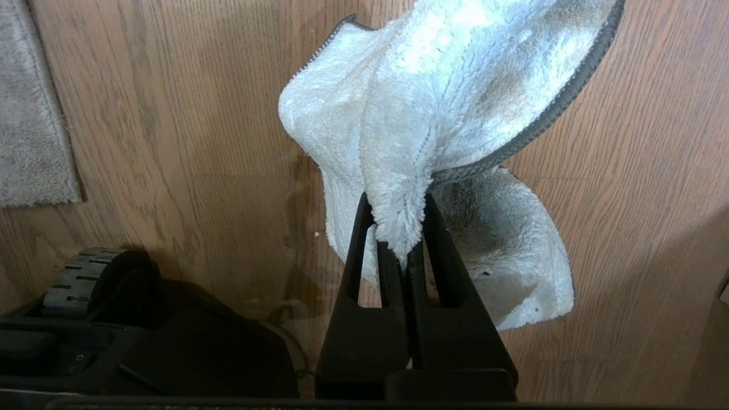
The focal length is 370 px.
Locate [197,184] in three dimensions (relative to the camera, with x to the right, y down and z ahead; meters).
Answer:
(-0.215, -0.024, 0.469)

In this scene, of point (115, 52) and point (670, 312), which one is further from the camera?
point (670, 312)

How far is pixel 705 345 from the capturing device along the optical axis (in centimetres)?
54.8

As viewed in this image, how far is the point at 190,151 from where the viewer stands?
45.3cm

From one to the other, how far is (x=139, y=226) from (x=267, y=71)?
27.6cm

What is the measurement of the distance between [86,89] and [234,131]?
0.175 metres

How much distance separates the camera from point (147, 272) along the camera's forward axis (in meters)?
0.492

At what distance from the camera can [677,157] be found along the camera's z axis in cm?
45.0

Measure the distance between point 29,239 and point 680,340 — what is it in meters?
0.954

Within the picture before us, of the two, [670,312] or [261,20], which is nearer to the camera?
[261,20]

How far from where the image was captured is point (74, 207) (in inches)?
19.05

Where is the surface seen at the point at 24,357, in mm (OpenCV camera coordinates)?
(-294, 134, 314)

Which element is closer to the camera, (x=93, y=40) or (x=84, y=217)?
(x=93, y=40)

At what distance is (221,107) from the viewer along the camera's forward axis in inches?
17.02

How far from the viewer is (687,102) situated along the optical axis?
0.429 metres

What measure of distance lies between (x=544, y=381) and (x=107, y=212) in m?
0.699

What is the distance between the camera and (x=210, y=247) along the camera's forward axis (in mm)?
504
